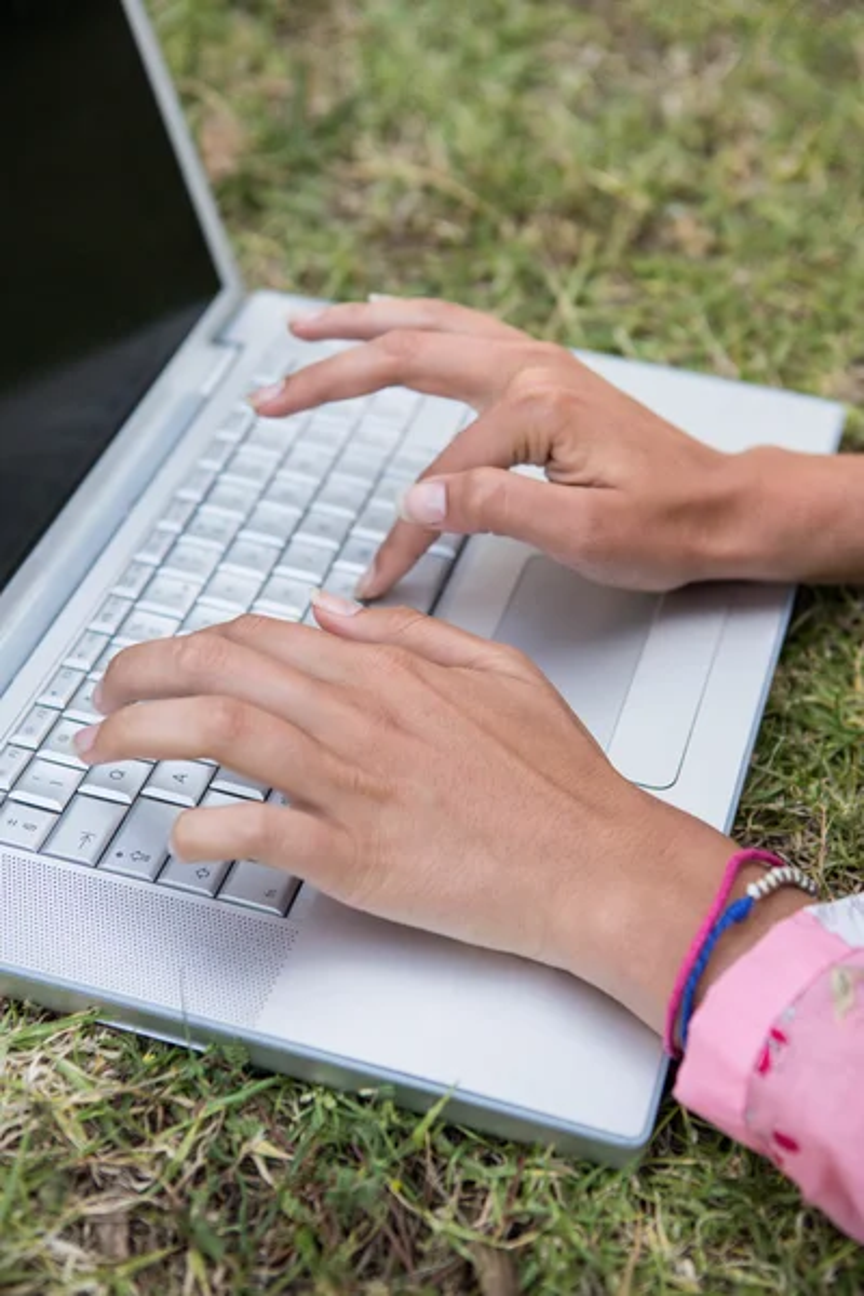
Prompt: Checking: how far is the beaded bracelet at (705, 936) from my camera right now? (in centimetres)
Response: approx. 61.6 centimeters

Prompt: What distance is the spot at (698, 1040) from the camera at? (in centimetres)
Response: approx. 60.3 centimeters

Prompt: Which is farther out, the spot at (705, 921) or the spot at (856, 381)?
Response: the spot at (856, 381)

